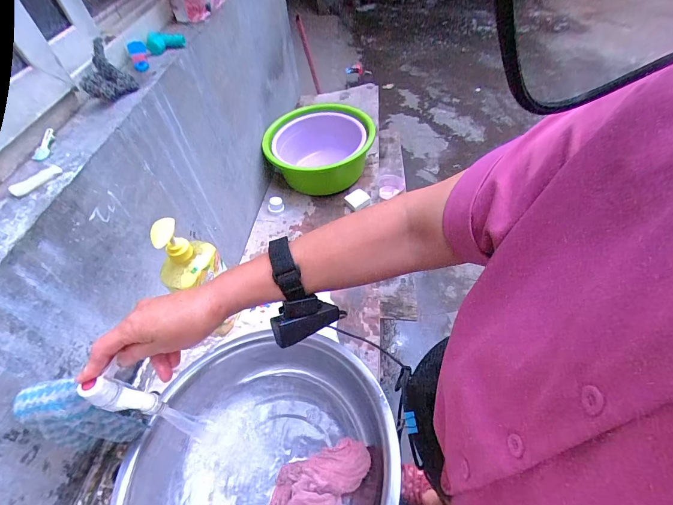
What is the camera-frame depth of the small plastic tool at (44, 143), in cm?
52.5
